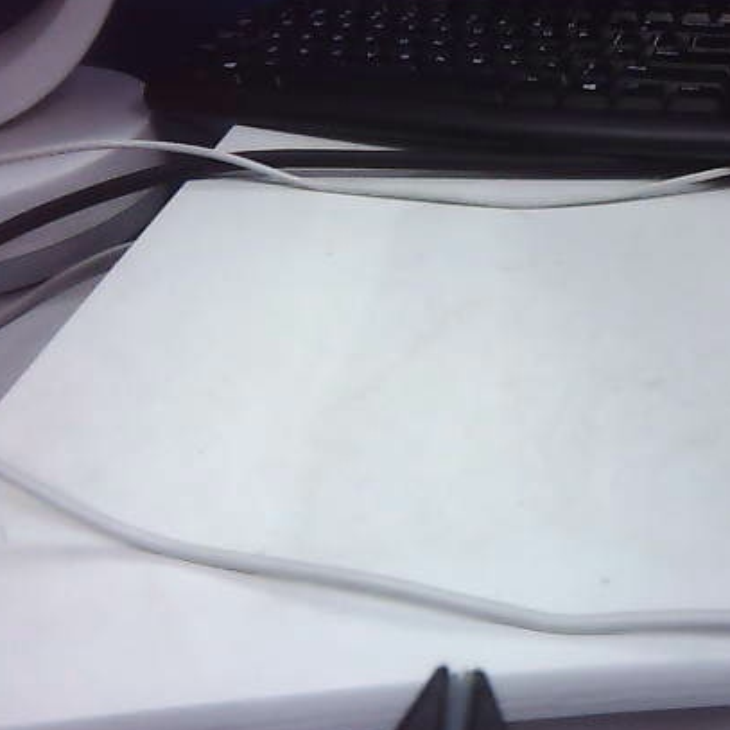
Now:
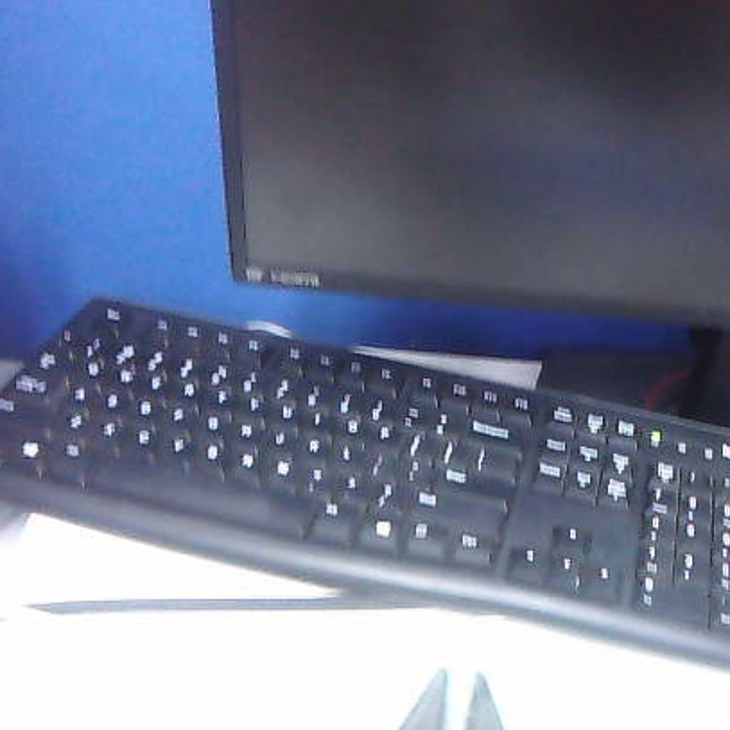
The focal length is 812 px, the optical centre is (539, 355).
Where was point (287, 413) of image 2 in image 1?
[478, 31]
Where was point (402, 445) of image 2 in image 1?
[604, 40]
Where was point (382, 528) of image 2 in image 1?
[588, 87]
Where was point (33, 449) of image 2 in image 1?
[232, 64]
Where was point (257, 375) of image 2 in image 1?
[445, 14]
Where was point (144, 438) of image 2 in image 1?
[336, 53]
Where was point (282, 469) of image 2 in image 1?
[476, 60]
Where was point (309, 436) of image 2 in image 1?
[501, 41]
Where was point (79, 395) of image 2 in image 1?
[275, 36]
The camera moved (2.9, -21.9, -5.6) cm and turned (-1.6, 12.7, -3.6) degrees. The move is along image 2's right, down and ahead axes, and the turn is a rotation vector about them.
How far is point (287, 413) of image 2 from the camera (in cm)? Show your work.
Same point in image 1: (478, 31)
Lens distortion: small
Corrected for the turn = (478, 31) rotated by (1.6, -12.7, 3.6) degrees = (312, -19)
Shift in y = -19 - 413 = -432 px
Pixels from centre = -19 - 355 = -374 px
Depth = (focal length * move down - pixels from centre * move ahead) / shift = (812 * (-21.9) - (-374) * (-5.6)) / (-432) = (-17782.8 - 2094.4) / (-432) = -19877.2 / (-432) = 46.0 cm
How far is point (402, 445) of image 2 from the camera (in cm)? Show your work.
Same point in image 1: (604, 40)
Lens distortion: small
Corrected for the turn = (604, 40) rotated by (1.6, -12.7, 3.6) degrees = (444, 11)
Shift in y = 11 - 445 = -434 px
Pixels from centre = 11 - 355 = -344 px
Depth = (focal length * move down - pixels from centre * move ahead) / shift = (812 * (-21.9) - (-344) * (-5.6)) / (-434) = (-17782.8 - 1926.4) / (-434) = -19709.2 / (-434) = 45.4 cm
